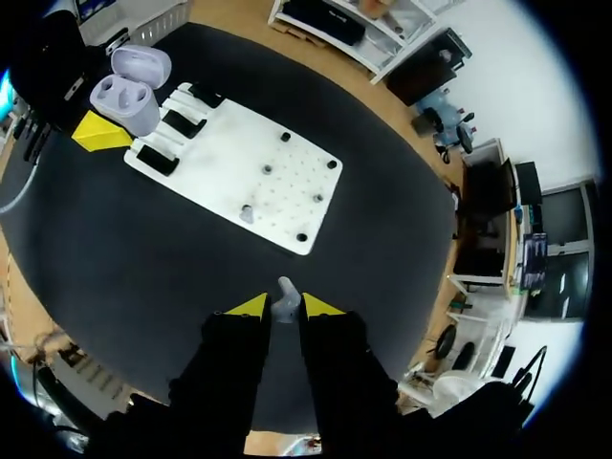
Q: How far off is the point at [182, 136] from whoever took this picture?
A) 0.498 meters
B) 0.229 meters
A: B
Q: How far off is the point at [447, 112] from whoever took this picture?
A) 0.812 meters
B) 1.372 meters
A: B
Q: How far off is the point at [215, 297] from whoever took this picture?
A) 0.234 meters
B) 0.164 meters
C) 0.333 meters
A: A
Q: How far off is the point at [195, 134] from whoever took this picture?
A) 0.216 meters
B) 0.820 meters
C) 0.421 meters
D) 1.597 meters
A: A
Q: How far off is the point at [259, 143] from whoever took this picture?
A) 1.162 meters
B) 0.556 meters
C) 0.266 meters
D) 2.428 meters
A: C
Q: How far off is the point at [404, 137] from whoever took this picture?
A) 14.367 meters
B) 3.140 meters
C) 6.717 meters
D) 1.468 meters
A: D
